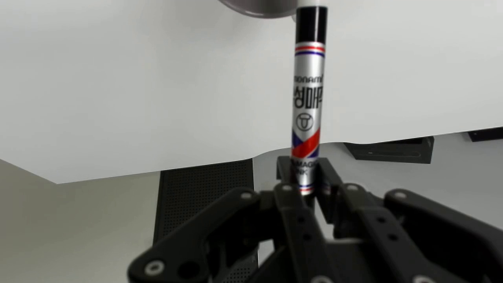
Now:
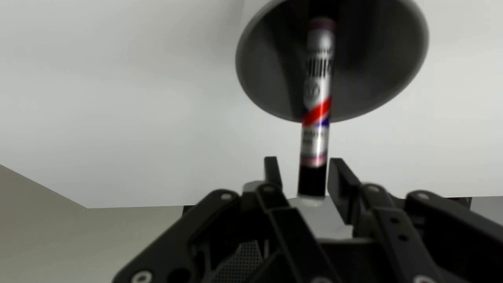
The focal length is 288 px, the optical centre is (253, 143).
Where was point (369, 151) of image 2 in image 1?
[337, 91]
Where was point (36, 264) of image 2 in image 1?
[9, 250]
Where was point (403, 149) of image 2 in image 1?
[368, 86]
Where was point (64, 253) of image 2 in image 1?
[38, 237]
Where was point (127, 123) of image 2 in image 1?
[87, 74]
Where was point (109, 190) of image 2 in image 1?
[78, 159]
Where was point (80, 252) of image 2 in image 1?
[55, 234]
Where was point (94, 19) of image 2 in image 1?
out of view
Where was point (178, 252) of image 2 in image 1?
on the gripper
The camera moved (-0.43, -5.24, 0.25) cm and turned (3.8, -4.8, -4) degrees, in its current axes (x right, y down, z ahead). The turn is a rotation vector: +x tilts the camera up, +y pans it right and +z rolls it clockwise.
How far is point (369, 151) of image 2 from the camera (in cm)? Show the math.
Same point in image 1: (337, 91)
Lens distortion: small
Without the rotation = (337, 91) rotated by (-3.8, 4.8, 4) degrees = (366, 116)
Shift in y = 116 − 151 = -35 px
Pixels from centre = 116 − 143 = -27 px
Depth = (focal length × move down − pixels from centre × move ahead) ÷ shift = (288 × (-5.24) − (-27) × 0.25) ÷ (-35) = (-1509.12 − (-6.75)) ÷ (-35) = -1502.37 ÷ (-35) = 42.9 cm
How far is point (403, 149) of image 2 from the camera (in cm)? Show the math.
Same point in image 1: (368, 86)
Lens distortion: small
Without the rotation = (368, 86) rotated by (-3.8, 4.8, 4) degrees = (399, 113)
Shift in y = 113 − 149 = -36 px
Pixels from centre = 113 − 143 = -30 px
Depth = (focal length × move down − pixels from centre × move ahead) ÷ shift = (288 × (-5.24) − (-30) × 0.25) ÷ (-36) = (-1509.12 − (-7.5)) ÷ (-36) = -1501.62 ÷ (-36) = 41.7 cm
